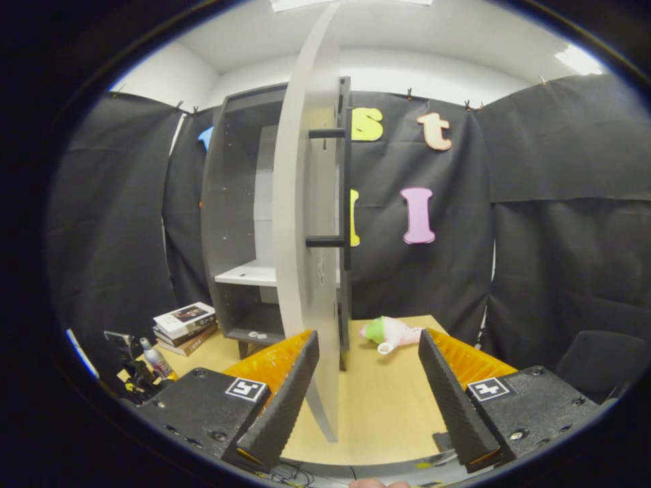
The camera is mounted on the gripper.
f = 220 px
[request] Check which of the table at (386, 400) and the spot at pixel (359, 256) is farther from the camera.
[reply] The spot at pixel (359, 256).
[request] Would you say the spot at pixel (411, 221) is behind the spot at pixel (192, 163), depth-wise, from the camera's view? Yes or no?
[reply] No.
[request] Which is more close to camera, the spot at pixel (196, 207) or the spot at pixel (377, 329)?
[reply] The spot at pixel (377, 329).
[request] Report the depth value at the spot at pixel (442, 272).
[reply] 50.1 cm.
[request] Distance of the spot at pixel (377, 329) relative to the table at (386, 400)?
[reply] 14.2 cm.
[request] Can you estimate how far the spot at pixel (359, 256) is from the spot at pixel (411, 221)?
[reply] 16.1 cm.
[request] How much is the distance from the spot at pixel (192, 163) to the spot at pixel (442, 272)?
[reply] 112.0 cm.
